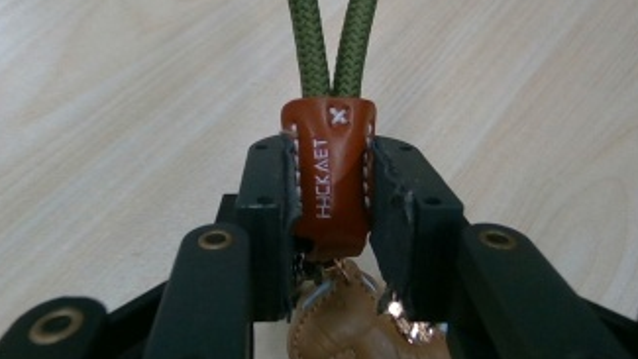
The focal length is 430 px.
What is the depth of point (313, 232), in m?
0.090
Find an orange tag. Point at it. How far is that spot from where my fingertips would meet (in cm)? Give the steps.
Where the fingertips would meet: at (332, 169), depth ≈ 11.4 cm
Orange tag: at (328, 122), depth ≈ 9.1 cm
Ahead = object depth - fingertip depth = 9.1 - 11.4 = -2.3 cm
Right of the fingertips ≈ -0.3 cm
Down from the fingertips ≈ -1.1 cm
Total distance = √(ahead² + right² + down²) = √((-2.3)² + (-0.3)² + (-1.1)²) = 2.6 cm
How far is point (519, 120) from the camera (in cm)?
16.7
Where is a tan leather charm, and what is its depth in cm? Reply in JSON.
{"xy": [344, 338], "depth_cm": 9.4}
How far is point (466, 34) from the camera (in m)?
0.183
